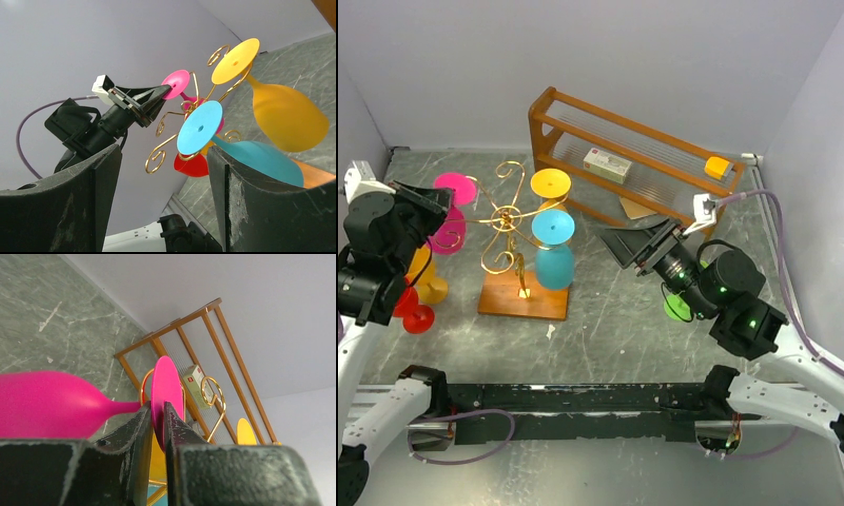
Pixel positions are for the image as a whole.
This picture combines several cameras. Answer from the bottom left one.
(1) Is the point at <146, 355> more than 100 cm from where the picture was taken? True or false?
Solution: False
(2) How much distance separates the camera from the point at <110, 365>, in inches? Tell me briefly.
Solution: Seen from the camera, the point at <110, 365> lies at a depth of 22.2 in.
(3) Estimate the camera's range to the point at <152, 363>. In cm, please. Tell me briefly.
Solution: From the viewpoint of this photo, the point at <152, 363> is 70.4 cm away.
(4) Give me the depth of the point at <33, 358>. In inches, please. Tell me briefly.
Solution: From the lens, the point at <33, 358> is about 16.3 in away.
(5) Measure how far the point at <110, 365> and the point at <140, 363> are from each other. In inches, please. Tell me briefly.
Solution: The Euclidean distance from the point at <110, 365> to the point at <140, 363> measures 4.4 in.
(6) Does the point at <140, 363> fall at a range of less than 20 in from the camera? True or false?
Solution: False
